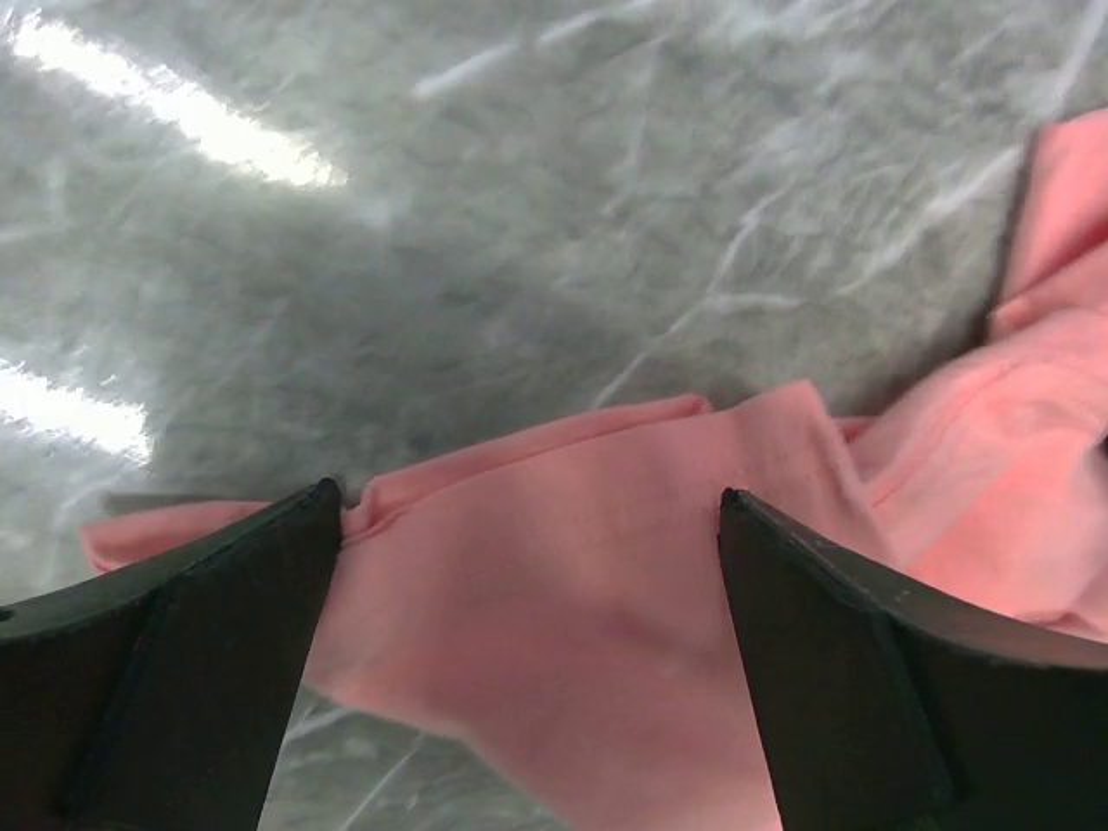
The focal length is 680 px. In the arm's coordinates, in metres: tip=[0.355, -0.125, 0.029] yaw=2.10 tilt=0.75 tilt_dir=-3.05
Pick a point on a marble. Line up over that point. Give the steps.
Marble: pixel (352, 238)
Where the gripper would land: (524, 500)
Offset right in the picture: about -0.032 m
Offset up in the picture: about 0.056 m
Picture right, in the arm's axes = (cos(yaw), sin(yaw)) = (cos(2.10), sin(2.10)) = (-0.505, 0.863)
Picture up, in the arm's axes = (-sin(yaw), cos(yaw)) = (-0.863, -0.505)
Move = offset right * picture right + offset up * picture up = -0.032 * (-0.505, 0.863) + 0.056 * (-0.863, -0.505) = (-0.032, -0.056) m
New position = tip + move = (0.355, -0.125) + (-0.032, -0.056) = (0.323, -0.181) m
Distance to move = sqrt((-0.032)^2 + (-0.056)^2) = 0.064 m
Already lined up (within 0.02 m)? 0.064 >= 0.02, so no
